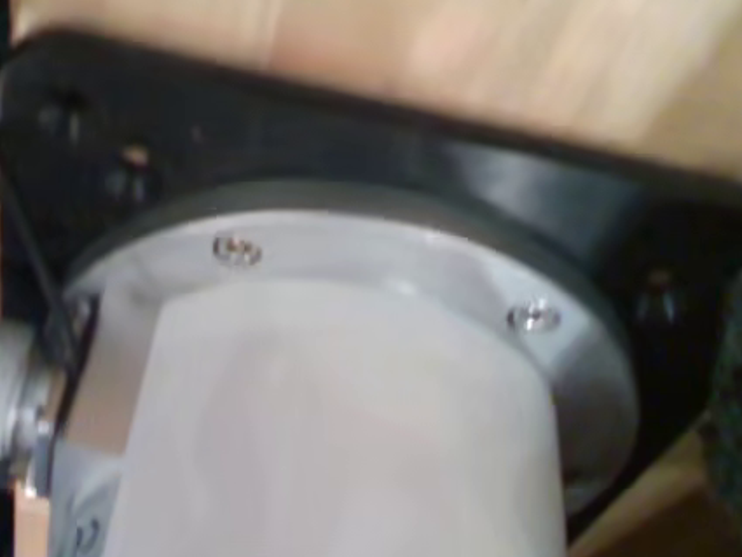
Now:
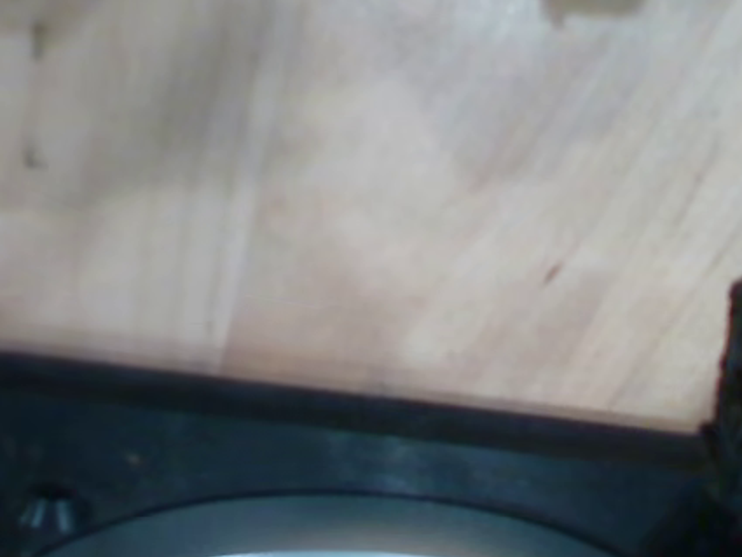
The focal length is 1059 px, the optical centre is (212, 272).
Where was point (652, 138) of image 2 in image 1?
out of view
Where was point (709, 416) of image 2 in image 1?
[652, 140]
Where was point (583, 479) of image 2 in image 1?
[546, 183]
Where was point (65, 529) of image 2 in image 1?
[140, 200]
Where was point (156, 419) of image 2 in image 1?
[215, 97]
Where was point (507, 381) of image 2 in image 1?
[492, 93]
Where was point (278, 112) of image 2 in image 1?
out of view
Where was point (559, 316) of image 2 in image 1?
[534, 32]
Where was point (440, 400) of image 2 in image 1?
[439, 109]
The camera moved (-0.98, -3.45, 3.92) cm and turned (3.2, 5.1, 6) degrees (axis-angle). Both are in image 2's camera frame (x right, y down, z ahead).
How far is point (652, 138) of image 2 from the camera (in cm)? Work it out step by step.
In image 1: out of view, so can't triangulate
Depth ~ 10.2 cm
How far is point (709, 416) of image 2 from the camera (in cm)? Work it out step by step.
In image 1: (652, 140)
Lens distortion: small
Without the rotation = (652, 140) rotated by (-3.2, -5.1, -6) degrees = (531, 164)
Parallax in y = 164 - 416 = -252 px
Pixels from centre = 164 - 272 = -108 px
Depth = (focal length * move down - pixels from centre * move ahead) / parallax = (1059 * (-3.45) - (-108) * 3.92) / (-252) = (-3653.55 - (-423.36)) / (-252) = -3230.19 / (-252) = 12.8 cm
